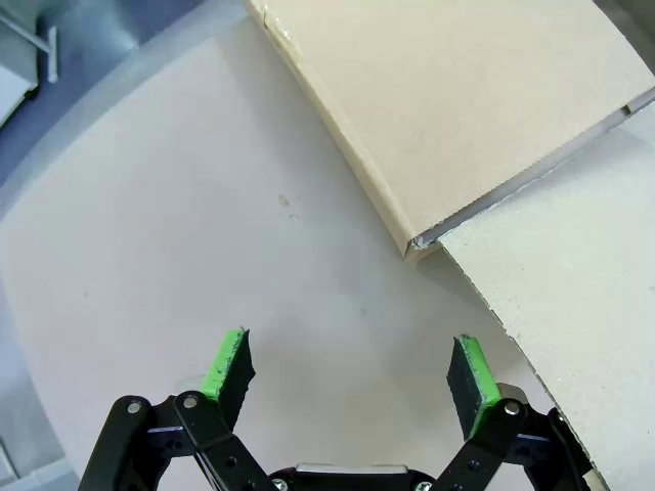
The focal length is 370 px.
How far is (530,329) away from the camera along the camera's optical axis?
0.11 metres

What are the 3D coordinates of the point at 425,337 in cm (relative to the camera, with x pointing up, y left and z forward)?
(-5.6, -6.4, 23.3)

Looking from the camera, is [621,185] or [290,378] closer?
[621,185]

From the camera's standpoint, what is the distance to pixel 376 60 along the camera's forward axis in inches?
5.46

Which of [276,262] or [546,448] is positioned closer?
[546,448]

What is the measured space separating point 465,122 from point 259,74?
19.9 centimetres

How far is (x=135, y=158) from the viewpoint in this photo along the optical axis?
0.28 m

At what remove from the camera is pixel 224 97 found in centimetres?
27.2

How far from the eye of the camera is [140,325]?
0.860 ft

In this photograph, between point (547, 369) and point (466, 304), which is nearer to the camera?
point (547, 369)

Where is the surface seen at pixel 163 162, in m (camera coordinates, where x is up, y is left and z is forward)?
(0.072, 0.133, 0.274)

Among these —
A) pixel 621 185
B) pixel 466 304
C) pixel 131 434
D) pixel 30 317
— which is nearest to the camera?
pixel 131 434

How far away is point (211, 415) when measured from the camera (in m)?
0.09

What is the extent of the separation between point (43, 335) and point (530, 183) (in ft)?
1.31

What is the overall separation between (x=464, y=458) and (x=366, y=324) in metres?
0.16

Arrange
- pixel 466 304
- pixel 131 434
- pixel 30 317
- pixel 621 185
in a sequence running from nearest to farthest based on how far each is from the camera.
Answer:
pixel 131 434
pixel 621 185
pixel 466 304
pixel 30 317

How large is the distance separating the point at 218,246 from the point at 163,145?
0.10m

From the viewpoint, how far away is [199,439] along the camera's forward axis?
0.267 ft

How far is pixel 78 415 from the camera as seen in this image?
0.865 ft

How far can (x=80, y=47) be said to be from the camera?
1.30 m

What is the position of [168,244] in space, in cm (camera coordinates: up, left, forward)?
(0.5, 12.2, 26.5)

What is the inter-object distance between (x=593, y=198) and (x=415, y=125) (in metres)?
0.08

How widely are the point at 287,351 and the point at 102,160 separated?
0.765ft
